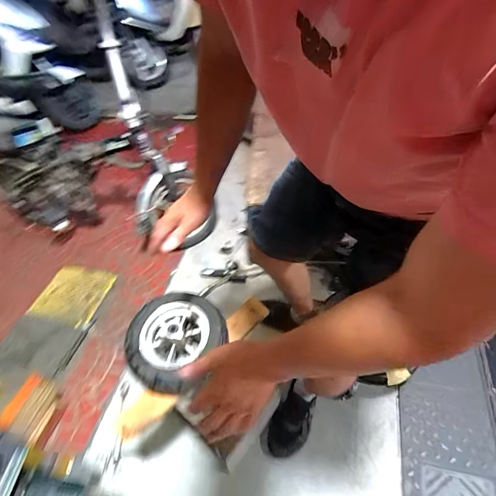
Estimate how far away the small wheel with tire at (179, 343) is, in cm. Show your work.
Endpoints: (124, 342), (228, 342)
Physical span ≈ 25.7 cm
Span in the image = 228 - 124 = 104 px
Focal length ≈ 310 px
Depth = focal length * physical span / span in the image = 310 * 25.7 / 104 = 76.6 cm
